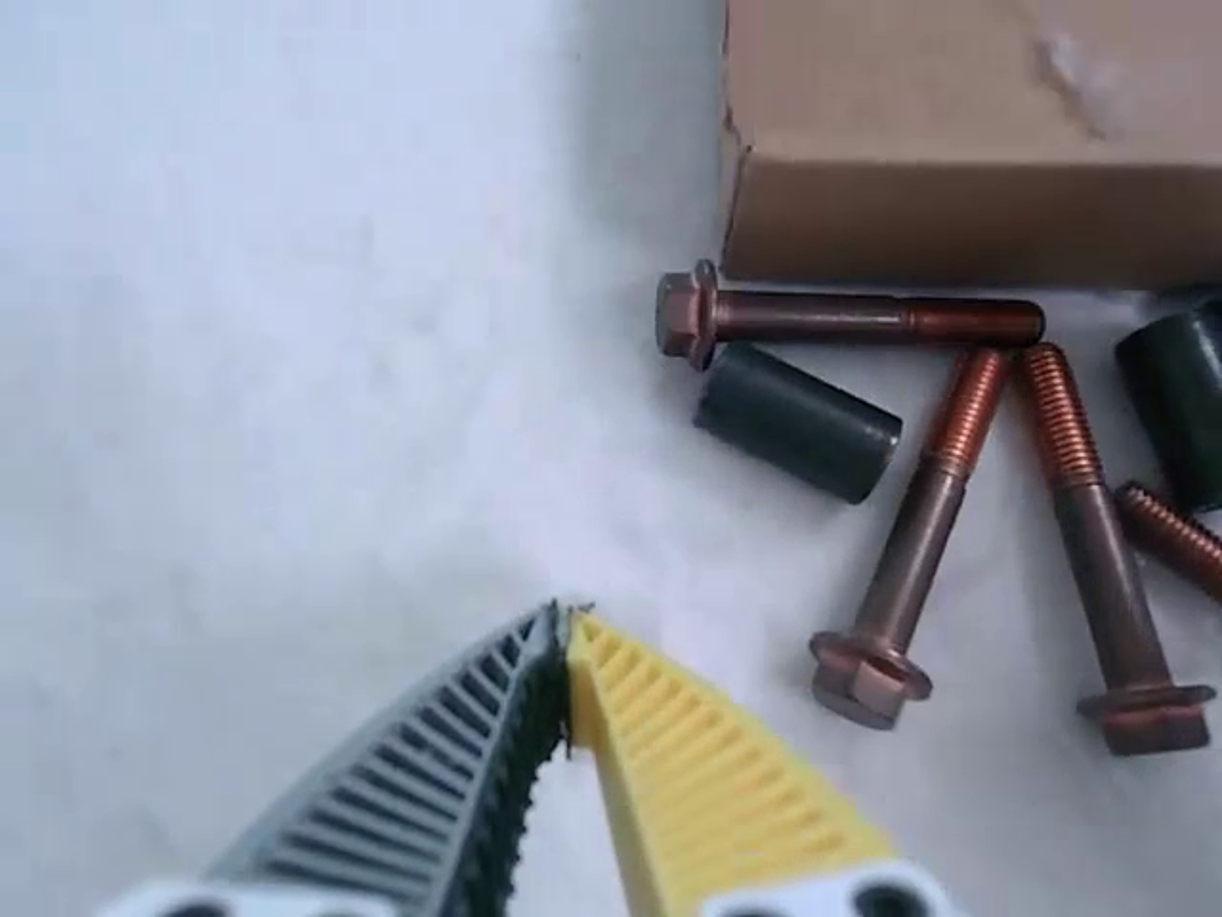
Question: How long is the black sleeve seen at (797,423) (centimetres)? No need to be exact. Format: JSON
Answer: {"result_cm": 3}

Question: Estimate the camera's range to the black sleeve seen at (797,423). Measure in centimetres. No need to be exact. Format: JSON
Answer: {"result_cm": 15}

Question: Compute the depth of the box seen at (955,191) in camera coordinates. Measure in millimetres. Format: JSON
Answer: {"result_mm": 148}

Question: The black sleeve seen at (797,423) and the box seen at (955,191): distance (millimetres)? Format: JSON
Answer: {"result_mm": 47}

